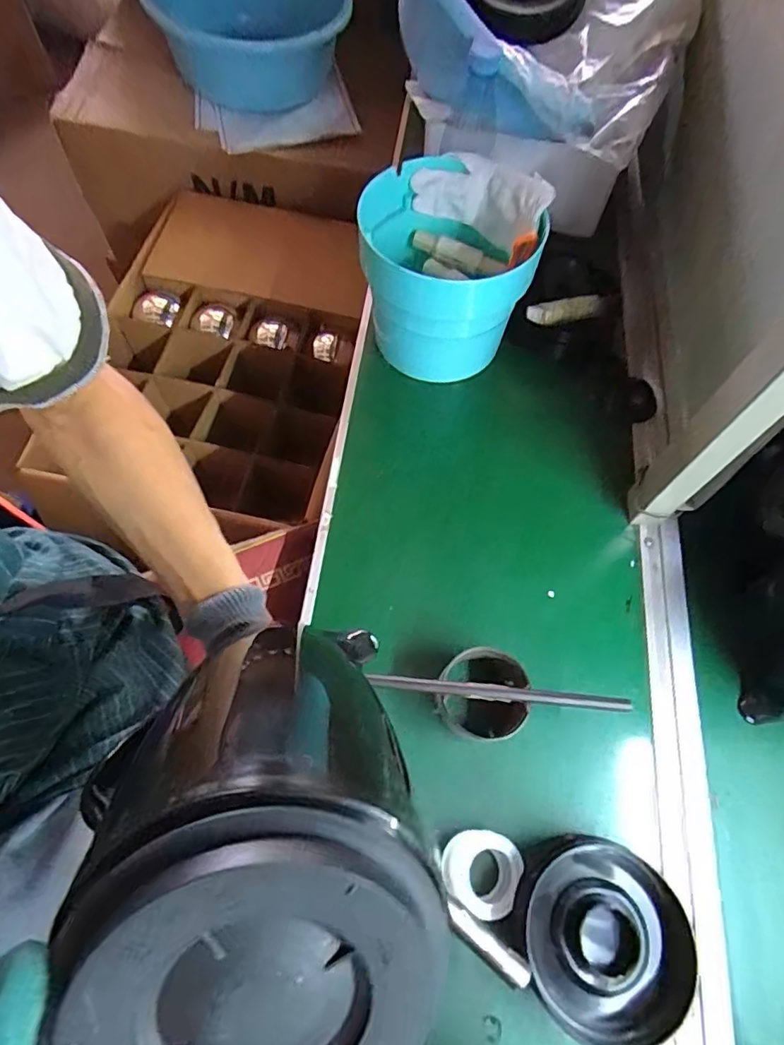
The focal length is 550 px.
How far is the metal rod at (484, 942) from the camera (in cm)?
37.7
